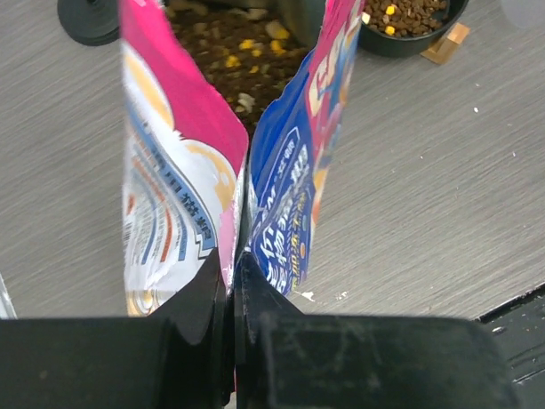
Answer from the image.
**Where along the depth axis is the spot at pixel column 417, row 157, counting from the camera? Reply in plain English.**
The distance between the lens and the spot at pixel column 417, row 157 is 17.5 inches.

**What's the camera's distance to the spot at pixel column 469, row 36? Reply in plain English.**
The camera's distance to the spot at pixel column 469, row 36 comes out to 18.2 inches.

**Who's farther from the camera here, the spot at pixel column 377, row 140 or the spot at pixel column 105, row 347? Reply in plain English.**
Of the spot at pixel column 377, row 140 and the spot at pixel column 105, row 347, the camera is farther from the spot at pixel column 377, row 140.

